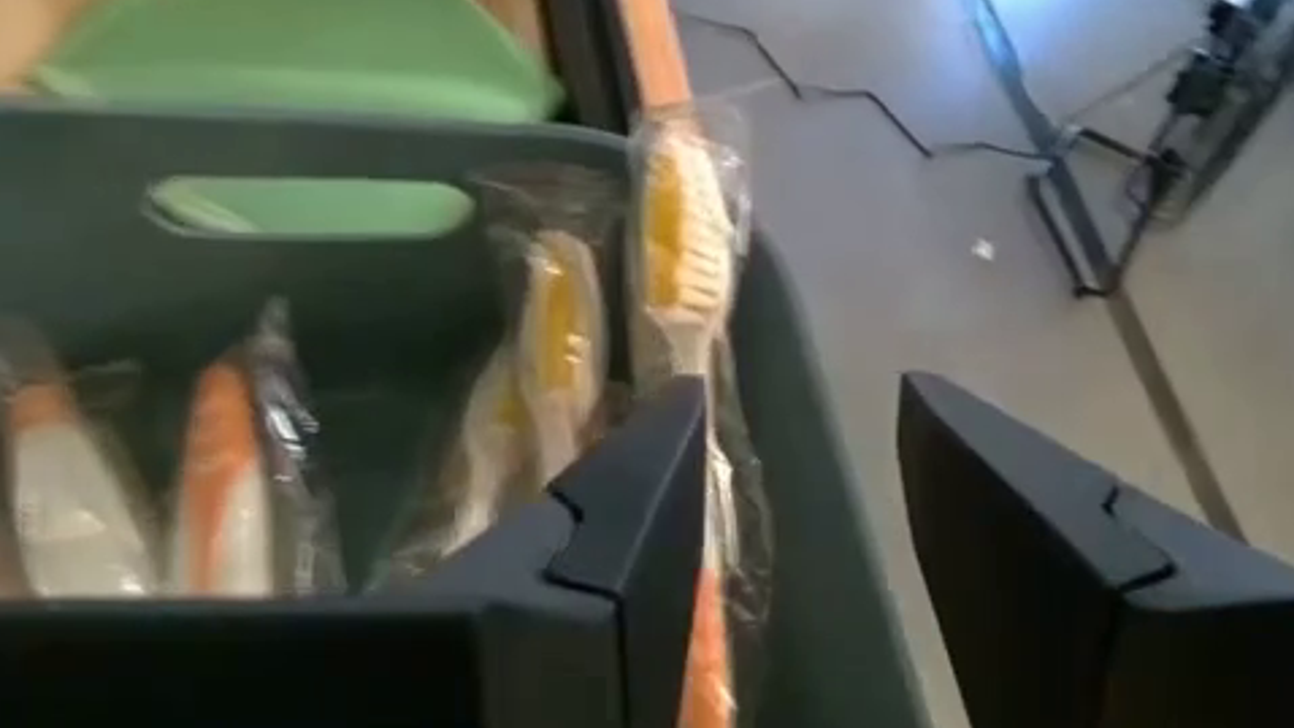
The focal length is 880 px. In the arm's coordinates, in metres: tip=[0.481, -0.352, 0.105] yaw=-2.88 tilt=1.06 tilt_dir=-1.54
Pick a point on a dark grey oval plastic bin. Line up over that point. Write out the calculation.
Dark grey oval plastic bin: at (1, 223)
Where the gripper would land: (726, 491)
Gap right in the image ≈ -0.105 m
Gap up in the image ≈ 0.025 m
Image right, in the arm's axes = (cos(yaw), sin(yaw)) = (cos(-2.88), sin(-2.88)) = (-0.966, -0.259)
Image up, in the arm's axes = (-sin(yaw), cos(yaw)) = (0.259, -0.966)
Move = gap right × image right + gap up × image up = -0.105 × (-0.966, -0.259) + 0.025 × (0.259, -0.966) = (0.108, 0.003) m
Target = tip + move = (0.481, -0.352) + (0.108, 0.003) = (0.589, -0.349) m
Length of the move = √(0.108² + 0.003²) = 0.108 m
Lined up to begin with (within 0.02 m)? 0.108 ≥ 0.02, so no
